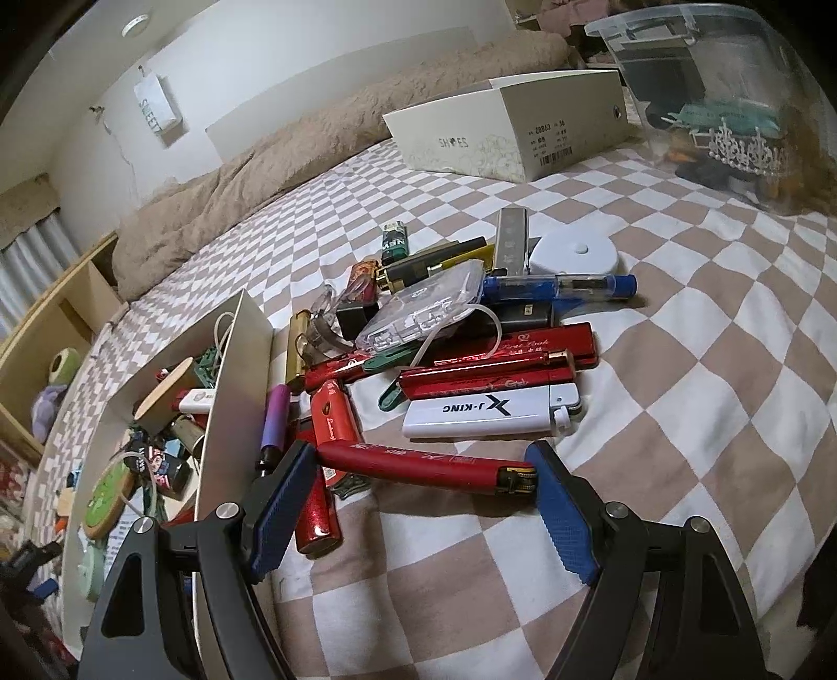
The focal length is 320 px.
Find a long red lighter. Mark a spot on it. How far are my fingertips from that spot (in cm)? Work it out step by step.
Where the fingertips would meet: at (424, 448), depth ~ 12.9 cm
Long red lighter: at (419, 463), depth ~ 10.4 cm
Forward = object depth - fingertip depth = 10.4 - 12.9 = -2.5 cm
Right of the fingertips ~ -0.2 cm
Down from the fingertips ~ -0.2 cm
Total distance = sqrt(forward**2 + right**2 + down**2) = sqrt((-2.5)**2 + (-0.2)**2 + (-0.2)**2) = 2.5 cm
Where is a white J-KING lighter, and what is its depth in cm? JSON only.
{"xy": [492, 414], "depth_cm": 12.8}
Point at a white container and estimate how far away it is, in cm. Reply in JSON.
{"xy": [230, 377], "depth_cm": 17.3}
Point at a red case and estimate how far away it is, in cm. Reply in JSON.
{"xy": [523, 340], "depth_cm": 14.7}
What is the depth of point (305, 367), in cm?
20.9
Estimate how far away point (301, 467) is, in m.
0.10
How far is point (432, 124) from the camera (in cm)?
35.5
